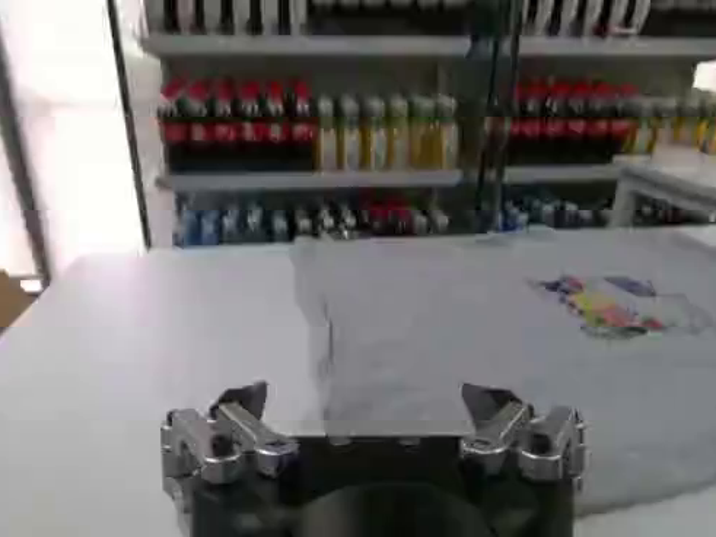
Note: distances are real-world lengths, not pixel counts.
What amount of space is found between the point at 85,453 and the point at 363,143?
3.978ft

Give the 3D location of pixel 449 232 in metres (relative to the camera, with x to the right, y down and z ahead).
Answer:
(0.290, -0.113, 1.552)

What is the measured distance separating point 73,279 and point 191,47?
905mm

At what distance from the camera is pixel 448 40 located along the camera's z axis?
133.6 centimetres

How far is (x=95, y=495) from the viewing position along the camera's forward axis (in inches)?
10.77

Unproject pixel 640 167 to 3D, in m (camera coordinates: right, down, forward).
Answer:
(0.724, -0.260, 1.264)

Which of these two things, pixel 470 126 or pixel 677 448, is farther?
pixel 470 126

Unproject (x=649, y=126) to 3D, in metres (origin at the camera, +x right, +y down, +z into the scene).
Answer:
(0.893, -0.436, 1.514)

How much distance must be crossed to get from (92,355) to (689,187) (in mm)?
1247

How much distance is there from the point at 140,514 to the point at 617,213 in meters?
1.457

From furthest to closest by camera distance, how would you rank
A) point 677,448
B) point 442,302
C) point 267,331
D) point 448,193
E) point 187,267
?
point 448,193 > point 187,267 > point 442,302 > point 267,331 > point 677,448

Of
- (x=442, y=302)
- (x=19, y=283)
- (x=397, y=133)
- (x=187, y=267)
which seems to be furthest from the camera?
(x=19, y=283)

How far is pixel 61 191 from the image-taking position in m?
1.872

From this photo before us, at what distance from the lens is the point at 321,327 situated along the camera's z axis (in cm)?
46.2

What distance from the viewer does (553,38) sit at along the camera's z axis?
1.386 meters

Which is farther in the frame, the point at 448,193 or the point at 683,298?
the point at 448,193

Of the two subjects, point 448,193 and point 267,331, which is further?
point 448,193

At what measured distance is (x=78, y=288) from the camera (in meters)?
0.528

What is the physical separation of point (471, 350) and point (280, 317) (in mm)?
186

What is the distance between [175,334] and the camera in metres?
0.444

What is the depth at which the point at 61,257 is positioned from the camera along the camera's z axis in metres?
1.967

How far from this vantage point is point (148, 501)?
0.272 m

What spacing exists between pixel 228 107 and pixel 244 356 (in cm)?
106.3
